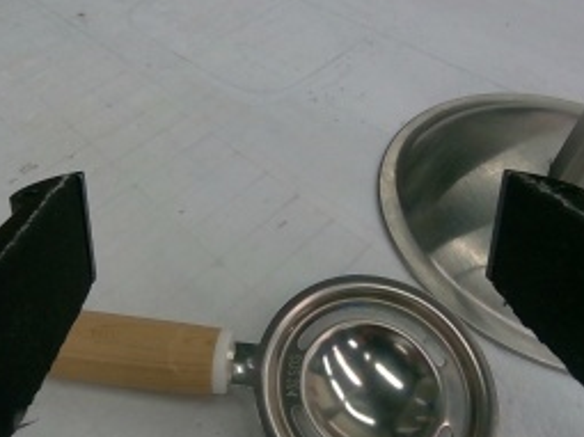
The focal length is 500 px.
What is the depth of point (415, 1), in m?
0.328
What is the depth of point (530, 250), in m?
0.086
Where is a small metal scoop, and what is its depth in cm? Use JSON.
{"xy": [365, 367], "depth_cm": 15.5}
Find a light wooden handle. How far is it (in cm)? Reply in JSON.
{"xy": [129, 353], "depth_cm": 15.8}
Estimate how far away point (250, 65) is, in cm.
29.0
